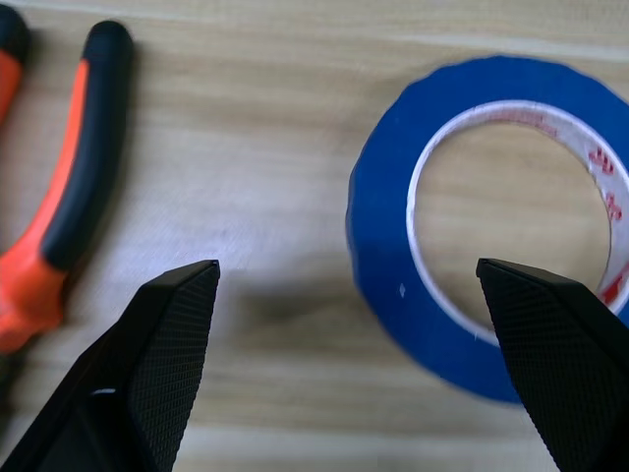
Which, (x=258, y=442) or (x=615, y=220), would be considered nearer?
(x=258, y=442)

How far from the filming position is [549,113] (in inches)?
5.52

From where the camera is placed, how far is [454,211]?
13.7 cm

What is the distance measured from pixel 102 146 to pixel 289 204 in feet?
0.198

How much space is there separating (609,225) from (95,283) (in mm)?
185

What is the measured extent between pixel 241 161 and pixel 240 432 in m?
0.089

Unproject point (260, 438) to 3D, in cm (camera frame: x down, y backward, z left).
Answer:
(6.3, -12.1, 1.6)

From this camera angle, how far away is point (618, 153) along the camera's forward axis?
140 millimetres

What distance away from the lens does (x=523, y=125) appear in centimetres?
14.6

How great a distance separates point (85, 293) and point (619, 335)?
0.444ft

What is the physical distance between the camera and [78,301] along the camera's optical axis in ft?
0.394

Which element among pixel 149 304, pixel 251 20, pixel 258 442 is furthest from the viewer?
pixel 251 20

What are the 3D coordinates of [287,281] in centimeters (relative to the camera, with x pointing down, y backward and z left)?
(1.5, -12.9, 0.7)

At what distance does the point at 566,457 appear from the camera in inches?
2.70

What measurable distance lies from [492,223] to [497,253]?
0.035ft

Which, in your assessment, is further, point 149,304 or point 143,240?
point 143,240

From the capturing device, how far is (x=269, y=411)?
0.123 meters

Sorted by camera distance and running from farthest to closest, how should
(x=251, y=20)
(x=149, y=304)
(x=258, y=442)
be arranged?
1. (x=251, y=20)
2. (x=258, y=442)
3. (x=149, y=304)

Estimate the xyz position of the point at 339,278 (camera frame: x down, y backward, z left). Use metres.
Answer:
(0.014, -0.129, -0.010)

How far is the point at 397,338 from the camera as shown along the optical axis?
0.121 meters

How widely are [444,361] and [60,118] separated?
14.9 centimetres

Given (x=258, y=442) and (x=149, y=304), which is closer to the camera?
(x=149, y=304)

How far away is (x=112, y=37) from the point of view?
0.394ft
